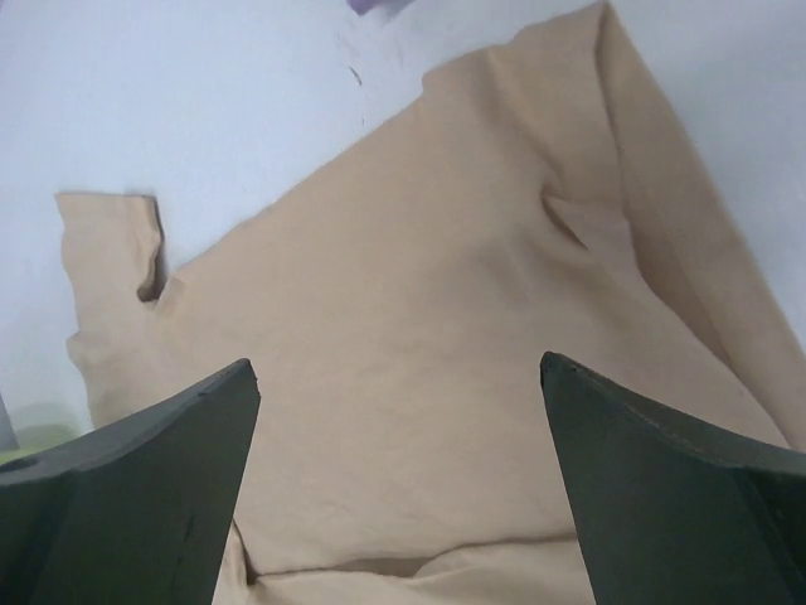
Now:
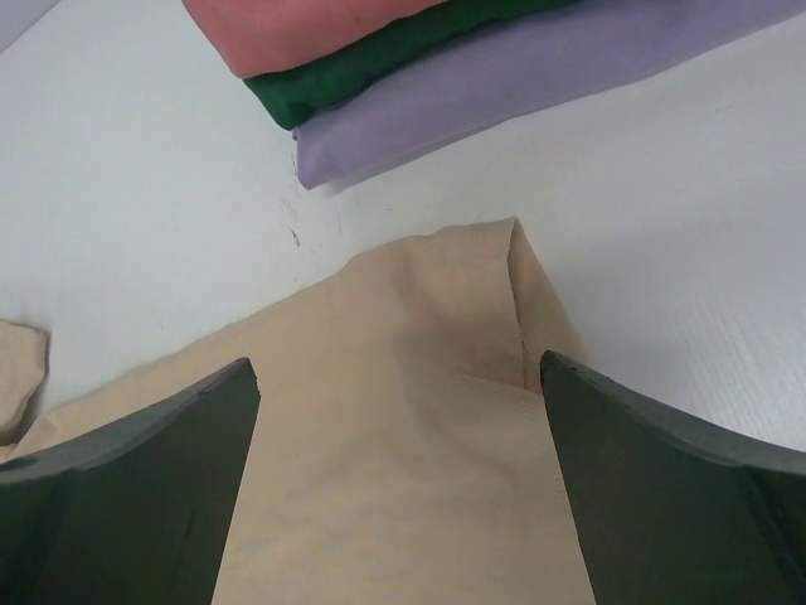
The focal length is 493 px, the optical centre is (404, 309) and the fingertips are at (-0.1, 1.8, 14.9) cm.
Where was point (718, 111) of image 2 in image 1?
out of view
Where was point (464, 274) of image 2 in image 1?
[547, 79]
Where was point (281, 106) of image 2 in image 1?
out of view
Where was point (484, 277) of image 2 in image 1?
[570, 80]
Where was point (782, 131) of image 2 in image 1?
out of view
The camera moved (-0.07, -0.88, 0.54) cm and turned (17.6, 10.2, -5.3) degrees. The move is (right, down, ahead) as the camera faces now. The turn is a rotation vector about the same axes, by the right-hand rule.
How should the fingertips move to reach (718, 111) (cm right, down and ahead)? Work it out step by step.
In image 1: out of view, so can't triangulate
Depth by eye ≈ 19.8 cm
Right of the camera ≈ 12.8 cm
Down from the camera ≈ -8.0 cm
Offset = (right, down, depth) - fingertips = (12.8, -8.0, 19.8) - (-0.1, 1.8, 14.9) = (12.9, -9.8, 4.9) cm
Between the fingers? no
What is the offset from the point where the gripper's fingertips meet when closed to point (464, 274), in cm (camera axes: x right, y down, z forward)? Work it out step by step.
In image 1: (547, 79)
Lens distortion: small, but the parallax is too slight for a reliable depth
Depth by eye ≈ 23.5 cm
Right of the camera = (x - centre x) × depth / focal length = (464 - 404) × 23.5 / 493 = 2.9 cm
Down from the camera = (y - centre y) × depth / focal length = (274 - 309) × 23.5 / 493 = -1.7 cm
Offset = (right, down, depth) - fingertips = (2.9, -1.7, 23.5) - (-0.1, 1.8, 14.9) = (3.0, -3.5, 8.6) cm
Between the fingers? no
